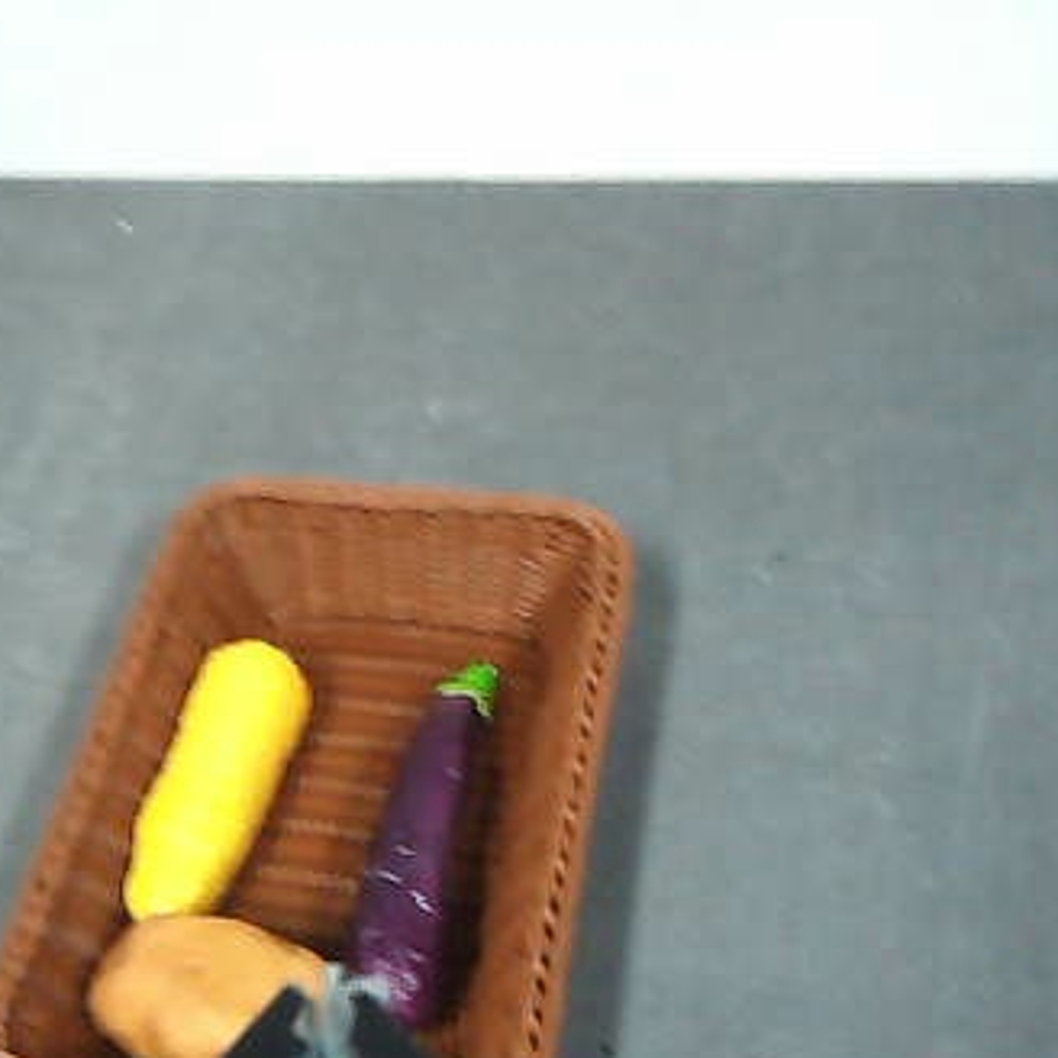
Operator: If the image were displayed upside down on a monitor, which of the purple eggplant or the yellow corn cob would a viewer see further up the screen?
Robot: The purple eggplant.
Operator: Which is horizontally closer to the right edge of the image, the potato or the purple eggplant?
Robot: The purple eggplant.
Operator: If a robot told to pick up whichever of the purple eggplant or the potato is on the left grabbed the wrong one, which did it grab?
Robot: The purple eggplant.
